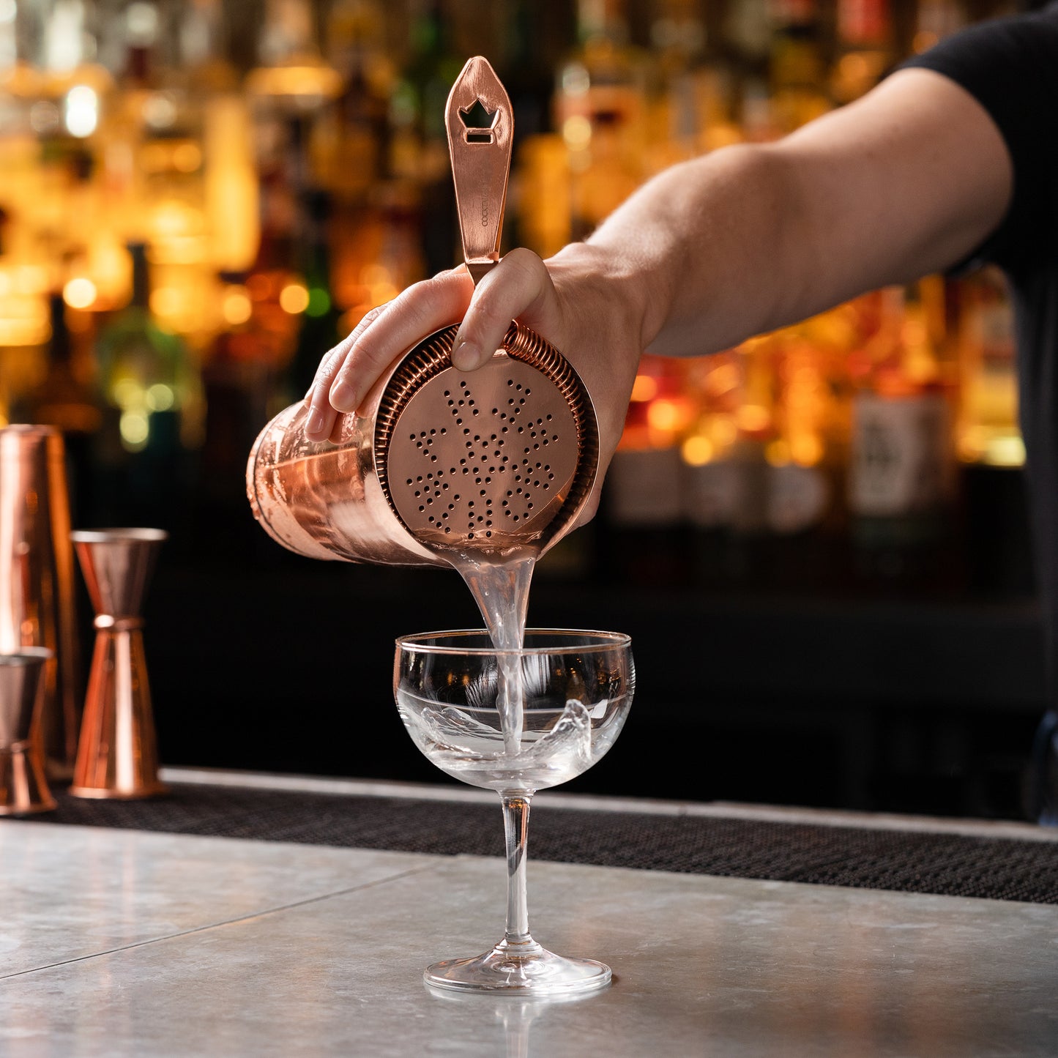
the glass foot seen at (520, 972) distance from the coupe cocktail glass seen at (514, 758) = 0.084 meters
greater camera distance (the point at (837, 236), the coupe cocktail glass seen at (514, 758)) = the point at (837, 236)
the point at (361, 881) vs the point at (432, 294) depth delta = 0.172 meters
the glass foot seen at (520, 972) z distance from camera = 1.044 meters
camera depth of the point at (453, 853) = 1.263 meters
